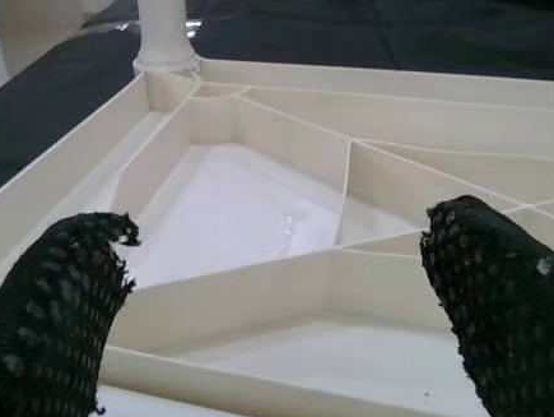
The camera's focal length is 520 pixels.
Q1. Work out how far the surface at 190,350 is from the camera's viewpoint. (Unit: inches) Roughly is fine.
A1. Approx. 7 in

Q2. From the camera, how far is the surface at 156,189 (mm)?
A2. Approx. 282 mm

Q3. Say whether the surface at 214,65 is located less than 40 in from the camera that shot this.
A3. Yep

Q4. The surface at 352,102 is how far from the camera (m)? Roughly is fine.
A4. Approx. 0.33 m

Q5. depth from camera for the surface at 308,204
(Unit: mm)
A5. Approx. 276 mm

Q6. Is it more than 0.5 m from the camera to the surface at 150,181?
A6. Nope

